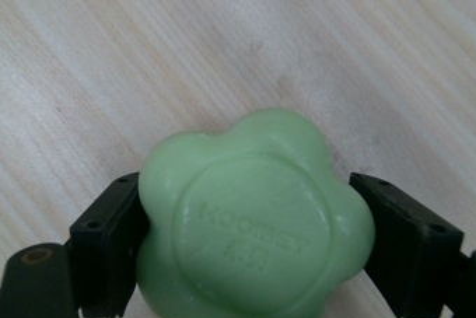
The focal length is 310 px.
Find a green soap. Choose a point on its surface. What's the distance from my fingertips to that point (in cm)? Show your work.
Where the fingertips would meet: at (242, 185), depth ~ 11.2 cm
Green soap: at (261, 237), depth ~ 6.3 cm
Ahead = object depth - fingertip depth = 6.3 - 11.2 = -4.9 cm
Right of the fingertips ~ 0.0 cm
Down from the fingertips ~ 0.8 cm
Total distance = sqrt(ahead**2 + right**2 + down**2) = sqrt((-4.9)**2 + 0.0**2 + 0.8**2) = 5.0 cm
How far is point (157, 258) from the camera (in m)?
0.068
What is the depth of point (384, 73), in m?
0.109
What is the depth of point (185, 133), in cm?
6.9
